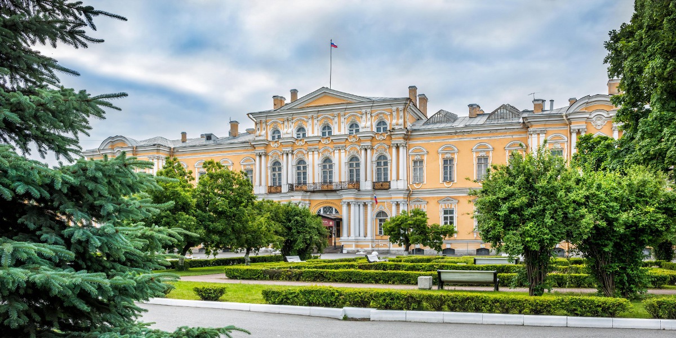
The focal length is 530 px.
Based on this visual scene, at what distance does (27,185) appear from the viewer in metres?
3.84

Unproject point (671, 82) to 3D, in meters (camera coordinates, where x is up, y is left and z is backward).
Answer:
(2.53, -9.74, -15.48)

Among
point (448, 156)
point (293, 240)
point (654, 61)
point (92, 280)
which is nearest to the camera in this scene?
point (92, 280)

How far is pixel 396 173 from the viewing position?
40.3 metres

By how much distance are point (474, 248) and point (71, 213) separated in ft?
118

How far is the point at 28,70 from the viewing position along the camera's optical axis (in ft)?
15.2

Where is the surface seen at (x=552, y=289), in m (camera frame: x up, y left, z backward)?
(-3.49, -6.21, -15.31)

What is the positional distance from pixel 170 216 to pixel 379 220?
22186 millimetres

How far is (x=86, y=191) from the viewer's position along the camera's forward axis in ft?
13.7

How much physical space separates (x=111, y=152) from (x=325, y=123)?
19796 millimetres

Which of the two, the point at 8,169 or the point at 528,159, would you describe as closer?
the point at 8,169

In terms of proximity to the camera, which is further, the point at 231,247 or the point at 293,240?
the point at 293,240

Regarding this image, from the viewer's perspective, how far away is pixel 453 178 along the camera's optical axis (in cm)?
3972

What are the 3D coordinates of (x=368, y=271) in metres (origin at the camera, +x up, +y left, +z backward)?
(-3.36, -1.01, -17.41)

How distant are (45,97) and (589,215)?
1055cm

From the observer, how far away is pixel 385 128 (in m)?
41.2

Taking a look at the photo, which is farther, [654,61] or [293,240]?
[293,240]

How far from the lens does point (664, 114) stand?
15.7 meters

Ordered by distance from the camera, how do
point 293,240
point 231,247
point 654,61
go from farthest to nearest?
point 293,240, point 231,247, point 654,61

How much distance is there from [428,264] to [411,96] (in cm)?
2687

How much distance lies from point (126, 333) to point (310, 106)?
3898 cm

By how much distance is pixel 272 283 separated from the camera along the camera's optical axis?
17141 millimetres

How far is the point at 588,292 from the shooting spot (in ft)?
47.0
